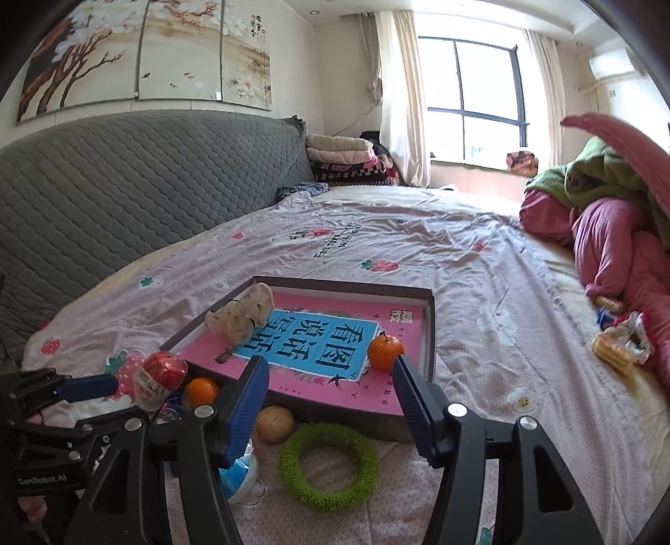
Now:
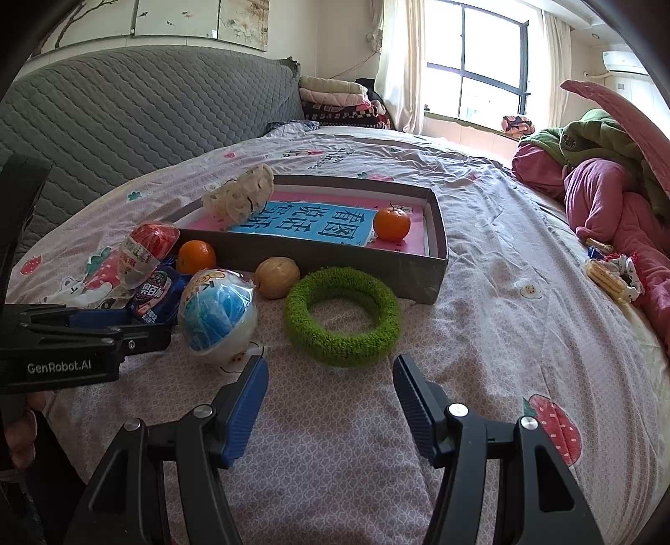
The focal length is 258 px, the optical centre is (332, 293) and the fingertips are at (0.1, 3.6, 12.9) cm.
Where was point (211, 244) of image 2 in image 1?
[216, 381]
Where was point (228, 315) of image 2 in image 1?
[232, 482]
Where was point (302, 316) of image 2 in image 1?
[292, 473]
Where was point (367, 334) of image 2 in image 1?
[343, 493]
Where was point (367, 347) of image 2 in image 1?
[342, 505]
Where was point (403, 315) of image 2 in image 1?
[384, 462]
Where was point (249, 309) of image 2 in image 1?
[249, 468]
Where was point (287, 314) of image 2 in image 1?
[281, 467]
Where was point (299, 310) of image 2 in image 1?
[290, 467]
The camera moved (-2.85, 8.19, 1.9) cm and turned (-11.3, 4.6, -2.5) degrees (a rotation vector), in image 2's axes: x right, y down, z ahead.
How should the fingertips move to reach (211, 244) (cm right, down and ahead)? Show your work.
In image 1: (216, 381)
Lens distortion: too large to triangulate
Estimated depth ≈ 21.3 cm
Right of the camera ≈ -11.0 cm
Down from the camera ≈ -4.4 cm
From the fingertips = (right, down, depth) − fingertips = (-11.0, -4.4, 21.3) − (0.1, 3.6, 12.9) = (-11.1, -8.0, 8.4) cm
If I closed now, would that point be between the fingertips? no
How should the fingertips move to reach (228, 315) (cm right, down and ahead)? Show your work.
In image 1: (232, 482)
Lens distortion: too large to triangulate
Estimated depth ≈ 12.1 cm
Right of the camera ≈ -5.2 cm
Down from the camera ≈ 1.1 cm
From the fingertips = (right, down, depth) − fingertips = (-5.2, 1.1, 12.1) − (0.1, 3.6, 12.9) = (-5.3, -2.5, -0.8) cm
If I closed now, would that point be between the fingertips? no
